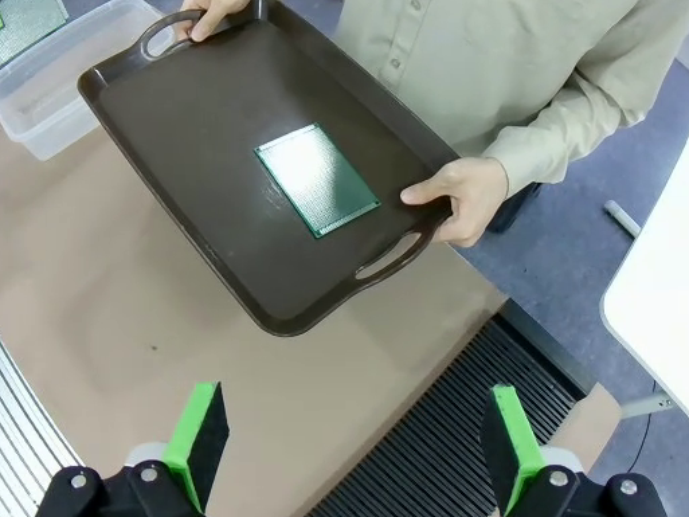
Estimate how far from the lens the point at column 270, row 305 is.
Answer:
47.8cm.
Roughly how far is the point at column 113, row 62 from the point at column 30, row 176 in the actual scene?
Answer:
31.0cm.
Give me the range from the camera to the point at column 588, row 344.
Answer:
159.2cm.
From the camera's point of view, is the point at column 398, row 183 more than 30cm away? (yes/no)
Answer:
Yes.
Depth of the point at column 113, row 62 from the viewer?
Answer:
53.1cm.
